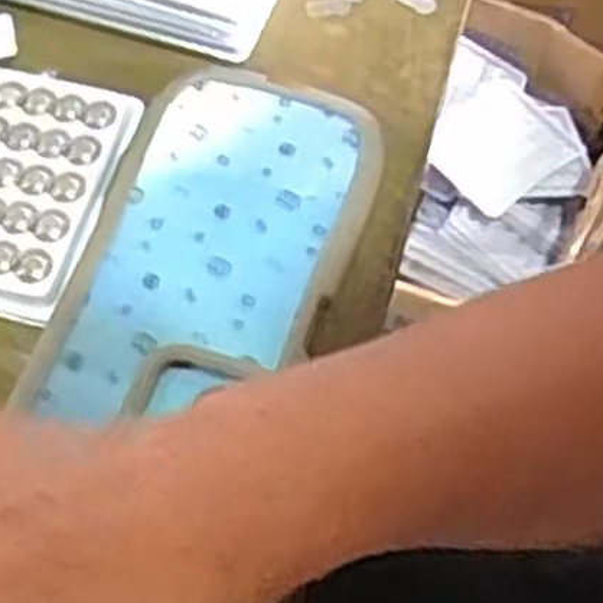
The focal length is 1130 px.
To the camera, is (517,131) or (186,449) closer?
(186,449)

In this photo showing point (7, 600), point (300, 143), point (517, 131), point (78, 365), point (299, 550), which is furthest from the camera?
point (517, 131)

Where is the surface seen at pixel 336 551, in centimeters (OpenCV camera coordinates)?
(0.8, 5.7, 27.0)

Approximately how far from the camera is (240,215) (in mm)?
380

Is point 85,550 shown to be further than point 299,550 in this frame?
No

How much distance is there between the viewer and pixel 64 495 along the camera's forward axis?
0.802 feet

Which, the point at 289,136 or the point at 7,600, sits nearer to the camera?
the point at 7,600

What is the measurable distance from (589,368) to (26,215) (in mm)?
189

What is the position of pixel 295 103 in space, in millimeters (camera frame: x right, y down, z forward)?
(-2, -72, 403)

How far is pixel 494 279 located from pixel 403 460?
658 mm

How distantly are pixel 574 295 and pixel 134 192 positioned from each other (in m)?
0.149

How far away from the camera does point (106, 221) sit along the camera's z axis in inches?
15.04

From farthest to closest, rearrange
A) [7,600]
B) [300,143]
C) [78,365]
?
[300,143] → [78,365] → [7,600]

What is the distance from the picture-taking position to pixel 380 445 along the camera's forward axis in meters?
0.278

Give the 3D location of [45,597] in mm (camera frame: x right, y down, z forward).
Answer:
(-51, 58, 229)

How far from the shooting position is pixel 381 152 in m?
0.404

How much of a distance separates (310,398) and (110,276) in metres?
0.111

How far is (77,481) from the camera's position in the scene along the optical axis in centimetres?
25.0

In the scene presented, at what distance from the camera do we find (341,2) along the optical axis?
0.442m

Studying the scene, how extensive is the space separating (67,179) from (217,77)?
0.069 meters

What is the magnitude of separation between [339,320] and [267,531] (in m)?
0.123

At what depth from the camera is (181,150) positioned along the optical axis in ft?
1.287

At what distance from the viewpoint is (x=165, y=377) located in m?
0.354
